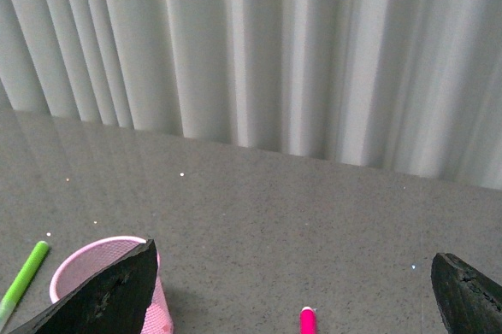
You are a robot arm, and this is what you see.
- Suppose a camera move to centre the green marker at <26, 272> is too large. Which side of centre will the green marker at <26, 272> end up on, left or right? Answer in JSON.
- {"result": "right"}
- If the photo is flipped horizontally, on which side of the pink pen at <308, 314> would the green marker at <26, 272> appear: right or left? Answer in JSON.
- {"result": "right"}
